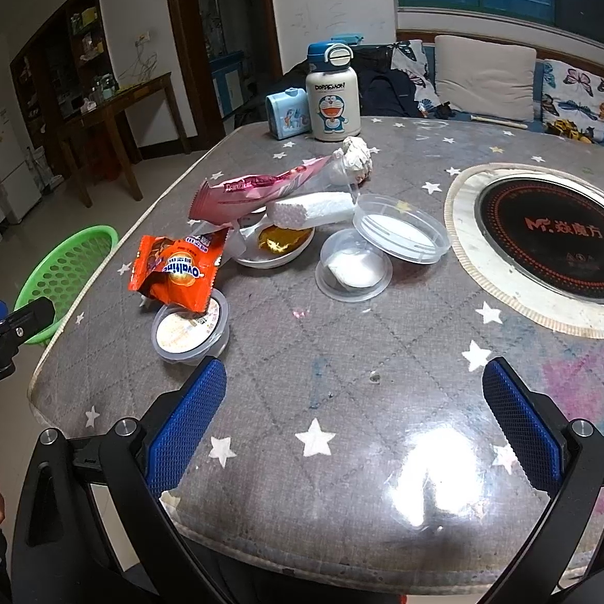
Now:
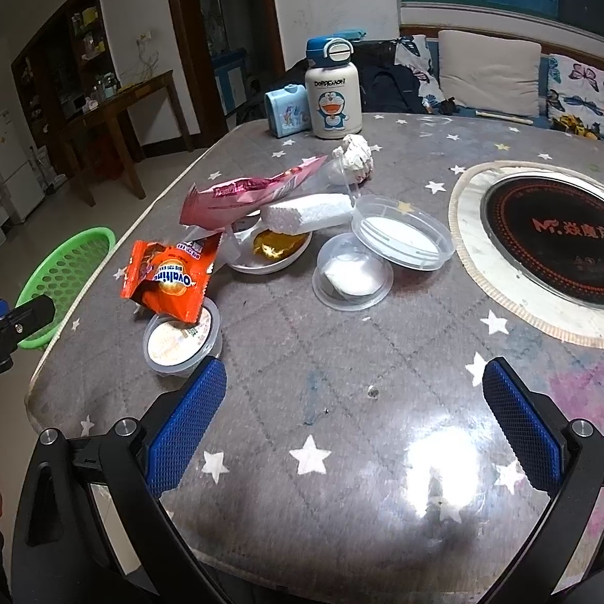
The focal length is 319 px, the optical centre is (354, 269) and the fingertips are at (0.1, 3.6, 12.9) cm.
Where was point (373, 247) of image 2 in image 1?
[374, 241]
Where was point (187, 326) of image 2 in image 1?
[195, 316]
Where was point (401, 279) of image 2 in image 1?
[400, 273]
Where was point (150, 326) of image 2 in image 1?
[159, 316]
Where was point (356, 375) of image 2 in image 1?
[358, 362]
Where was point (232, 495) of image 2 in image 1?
[239, 479]
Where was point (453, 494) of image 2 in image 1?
[453, 473]
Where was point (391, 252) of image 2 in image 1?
[391, 246]
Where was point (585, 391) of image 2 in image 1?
[576, 378]
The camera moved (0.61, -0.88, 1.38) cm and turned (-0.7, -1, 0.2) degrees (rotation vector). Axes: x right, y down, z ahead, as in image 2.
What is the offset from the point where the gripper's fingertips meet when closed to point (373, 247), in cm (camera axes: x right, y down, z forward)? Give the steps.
Match in image 1: (374, 241)
Lens distortion: small
Without the rotation = (374, 241) rotated by (0.7, 1, -0.2) degrees = (380, 237)
Parallax in y = 237 − 247 = -10 px
Pixels from centre = 237 − 269 = -32 px
Depth = (focal length × move down − pixels from centre × move ahead) / parallax = (319 × (-0.88) − (-32) × 1.38) / (-10) = (-280.72 − (-44.16)) / (-10) = -236.56 / (-10) = 23.7 cm
Right of the camera = (x − centre x) × depth / focal length = (373 − 354) × 23.7 / 319 = 1.4 cm
Down from the camera = (y − centre y) × depth / focal length = (247 − 269) × 23.7 / 319 = -1.6 cm
From the fingertips = (right, down, depth) − fingertips = (1.4, -1.6, 23.7) − (0.1, 3.6, 12.9) = (1.3, -5.2, 10.8) cm
Would closing now pinch that exact spot? no
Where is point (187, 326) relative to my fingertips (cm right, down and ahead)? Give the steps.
Match in image 1: (195, 316)
Lens distortion: too large to triangulate
Estimated depth ≈ 20.9 cm
Right of the camera ≈ -12.3 cm
Down from the camera ≈ 4.2 cm
From the fingertips = (right, down, depth) − fingertips = (-12.3, 4.2, 20.9) − (0.1, 3.6, 12.9) = (-12.4, 0.6, 8.0) cm
Would closing now pinch that exact spot? no
